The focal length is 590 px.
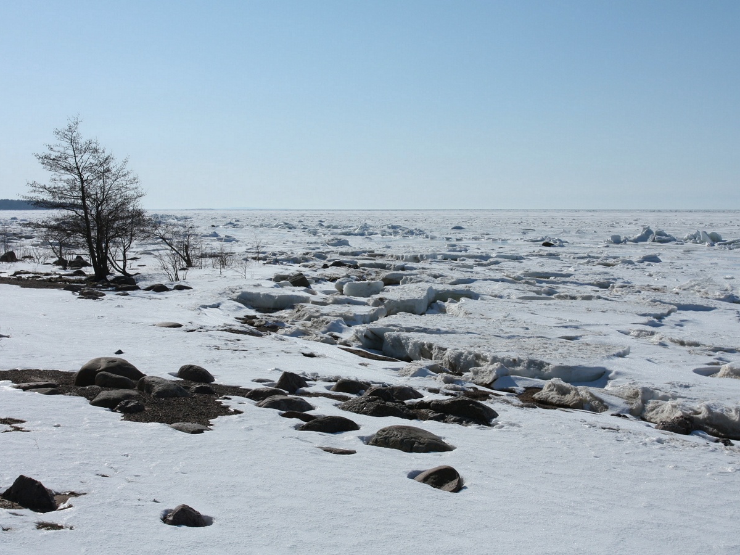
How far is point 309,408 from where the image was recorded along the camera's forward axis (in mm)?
6411

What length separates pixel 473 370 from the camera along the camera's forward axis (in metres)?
9.11

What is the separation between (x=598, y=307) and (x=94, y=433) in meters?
12.1

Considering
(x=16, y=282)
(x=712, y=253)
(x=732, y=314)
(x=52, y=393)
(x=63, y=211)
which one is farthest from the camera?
(x=712, y=253)

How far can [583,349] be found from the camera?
9.95 meters

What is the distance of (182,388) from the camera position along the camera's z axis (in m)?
6.55

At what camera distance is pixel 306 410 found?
635cm

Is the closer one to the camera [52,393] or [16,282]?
[52,393]

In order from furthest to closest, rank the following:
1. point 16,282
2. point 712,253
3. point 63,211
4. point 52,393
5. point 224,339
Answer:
point 712,253 → point 63,211 → point 16,282 → point 224,339 → point 52,393

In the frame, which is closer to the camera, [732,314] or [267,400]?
[267,400]

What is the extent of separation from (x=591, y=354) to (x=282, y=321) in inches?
262

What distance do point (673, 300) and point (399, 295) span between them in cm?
705

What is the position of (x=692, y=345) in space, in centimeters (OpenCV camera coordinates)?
(577, 121, 1061)

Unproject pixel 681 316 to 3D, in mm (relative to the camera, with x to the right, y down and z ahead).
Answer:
(7015, 884, 13340)

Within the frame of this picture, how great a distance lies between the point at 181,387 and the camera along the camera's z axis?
21.7ft

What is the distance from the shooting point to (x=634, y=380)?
836cm

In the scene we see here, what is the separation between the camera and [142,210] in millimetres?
21910

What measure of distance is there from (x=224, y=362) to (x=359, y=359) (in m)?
2.38

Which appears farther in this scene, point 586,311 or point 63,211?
point 63,211

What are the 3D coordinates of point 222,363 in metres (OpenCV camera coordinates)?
(-2.15, 1.26, 8.52)

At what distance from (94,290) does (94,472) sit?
13.4 meters

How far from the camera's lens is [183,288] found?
54.8 feet

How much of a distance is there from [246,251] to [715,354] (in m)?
23.6
